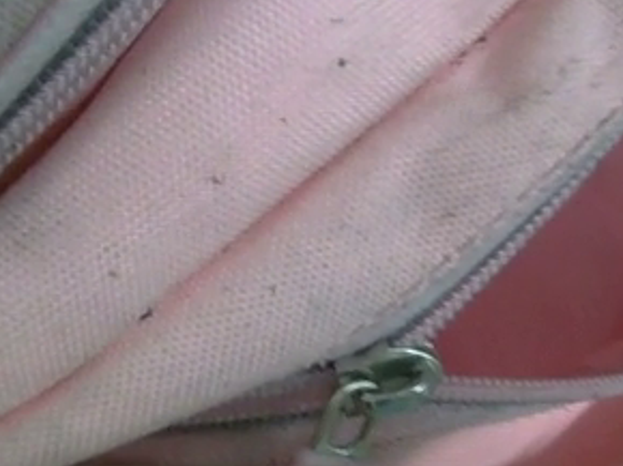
Estimate how far from the lens pixel [252, 254] is. [mm] No need to be exact. 95 mm
Give me the range from the camera to pixel [267, 325]. [mm] No need to be exact. 95 mm
How far is pixel [366, 61] from me, looking through this camera? [mm] No need to be exact. 93 mm
How distant is pixel [252, 254] from pixel [248, 245]? [mm] No need to be exact. 1 mm
